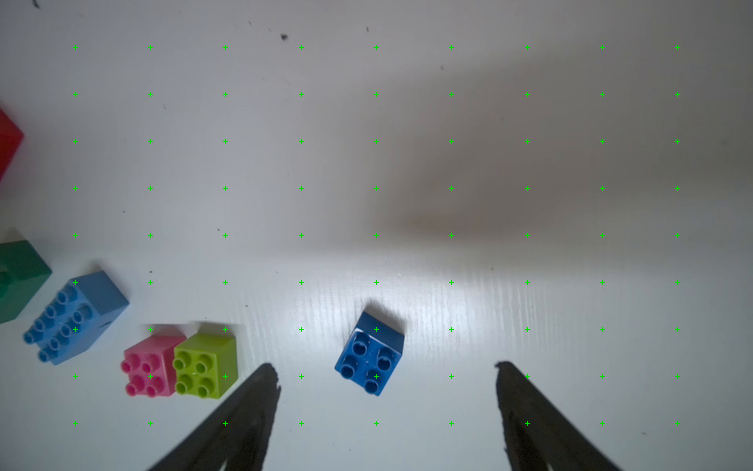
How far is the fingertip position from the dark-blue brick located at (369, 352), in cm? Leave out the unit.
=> 6.6
